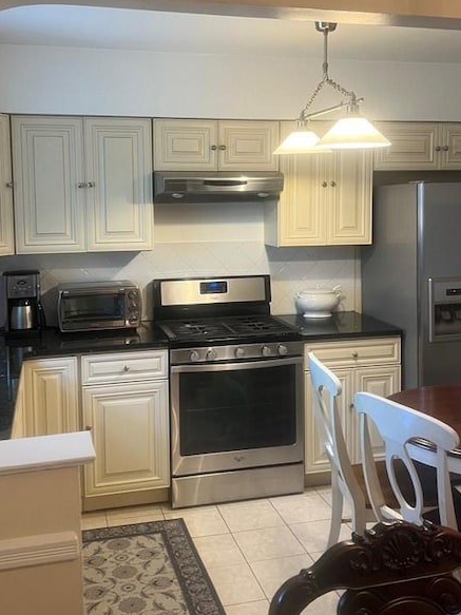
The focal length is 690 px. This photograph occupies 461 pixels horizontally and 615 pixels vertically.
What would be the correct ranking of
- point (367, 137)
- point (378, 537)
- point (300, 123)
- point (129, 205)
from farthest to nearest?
1. point (129, 205)
2. point (300, 123)
3. point (367, 137)
4. point (378, 537)

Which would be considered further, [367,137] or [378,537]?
[367,137]

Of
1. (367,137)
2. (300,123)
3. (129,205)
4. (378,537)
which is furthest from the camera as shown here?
(129,205)

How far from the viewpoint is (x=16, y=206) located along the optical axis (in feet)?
11.9

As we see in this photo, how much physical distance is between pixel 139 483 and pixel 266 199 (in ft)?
5.75

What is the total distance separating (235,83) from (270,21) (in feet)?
2.70

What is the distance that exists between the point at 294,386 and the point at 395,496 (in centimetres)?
123

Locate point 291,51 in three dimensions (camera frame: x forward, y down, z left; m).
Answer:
(3.74, -1.43, -0.34)

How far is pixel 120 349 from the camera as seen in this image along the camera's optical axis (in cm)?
361

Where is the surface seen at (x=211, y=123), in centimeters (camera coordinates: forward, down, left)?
(387, -105, 11)

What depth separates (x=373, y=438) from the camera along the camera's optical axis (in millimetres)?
4042

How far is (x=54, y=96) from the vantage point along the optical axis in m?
3.63

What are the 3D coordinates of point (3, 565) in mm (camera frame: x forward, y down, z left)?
(1770, 638, 563)

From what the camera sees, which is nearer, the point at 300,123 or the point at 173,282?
the point at 300,123

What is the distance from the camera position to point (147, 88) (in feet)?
12.3

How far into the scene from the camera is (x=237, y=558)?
3315mm

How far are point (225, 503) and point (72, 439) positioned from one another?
2150 millimetres

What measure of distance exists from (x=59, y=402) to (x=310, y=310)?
162 cm

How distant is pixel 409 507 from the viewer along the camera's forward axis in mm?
2414

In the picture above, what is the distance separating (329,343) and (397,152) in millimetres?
1279

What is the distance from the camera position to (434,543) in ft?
4.15

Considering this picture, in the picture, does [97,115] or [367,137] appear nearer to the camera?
[367,137]

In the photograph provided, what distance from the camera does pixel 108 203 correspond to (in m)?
3.78
